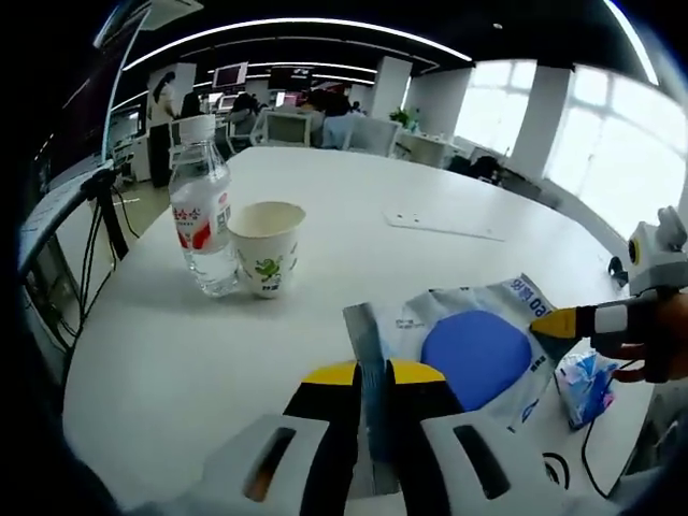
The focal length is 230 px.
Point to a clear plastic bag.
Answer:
[473,344]

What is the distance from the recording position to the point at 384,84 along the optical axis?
13.455 ft

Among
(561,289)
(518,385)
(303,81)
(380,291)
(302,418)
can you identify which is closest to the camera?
(302,418)

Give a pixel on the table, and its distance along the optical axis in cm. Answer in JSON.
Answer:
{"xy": [355, 247], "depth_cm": 32.2}

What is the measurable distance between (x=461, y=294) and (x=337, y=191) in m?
0.372

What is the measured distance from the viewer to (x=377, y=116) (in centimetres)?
454.9

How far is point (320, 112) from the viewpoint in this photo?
155.8 cm

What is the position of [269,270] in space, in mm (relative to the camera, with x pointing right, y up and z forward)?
(-88, -4, 194)

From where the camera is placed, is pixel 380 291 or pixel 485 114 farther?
pixel 485 114

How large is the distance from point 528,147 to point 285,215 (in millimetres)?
3282

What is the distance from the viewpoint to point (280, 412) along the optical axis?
0.137 m

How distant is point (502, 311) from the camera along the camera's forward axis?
0.588ft

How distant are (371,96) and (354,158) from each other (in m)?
5.295

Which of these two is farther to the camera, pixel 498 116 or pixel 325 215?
pixel 498 116

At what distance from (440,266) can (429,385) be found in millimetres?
260

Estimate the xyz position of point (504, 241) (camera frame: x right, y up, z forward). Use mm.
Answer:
(322, 56, 459)

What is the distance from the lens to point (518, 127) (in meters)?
2.280

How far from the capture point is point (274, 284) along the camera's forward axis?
8.21 inches

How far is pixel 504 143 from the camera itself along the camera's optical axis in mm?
2624
